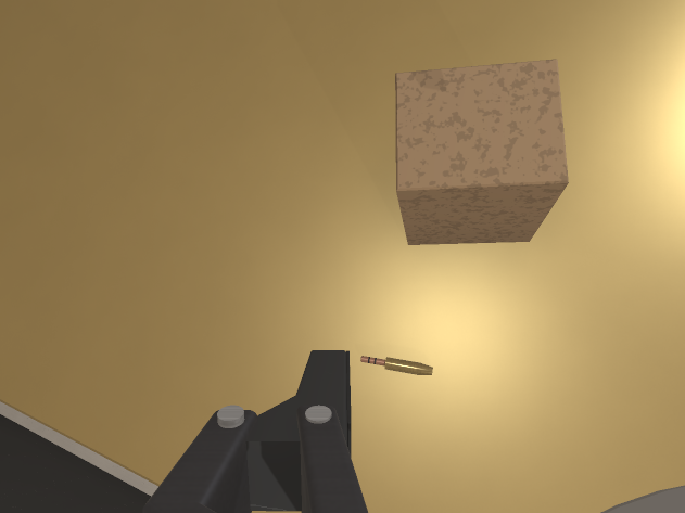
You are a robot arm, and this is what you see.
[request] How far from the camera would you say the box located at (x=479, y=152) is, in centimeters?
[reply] 21.1 centimeters
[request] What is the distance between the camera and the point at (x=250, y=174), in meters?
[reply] 0.331 meters
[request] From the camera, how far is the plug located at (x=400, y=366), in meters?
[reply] 0.280 meters
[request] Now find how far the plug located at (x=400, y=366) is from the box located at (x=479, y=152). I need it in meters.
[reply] 0.126 meters
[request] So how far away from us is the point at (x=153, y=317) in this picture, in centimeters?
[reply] 32.0 centimeters
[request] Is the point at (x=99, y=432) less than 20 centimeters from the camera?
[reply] no
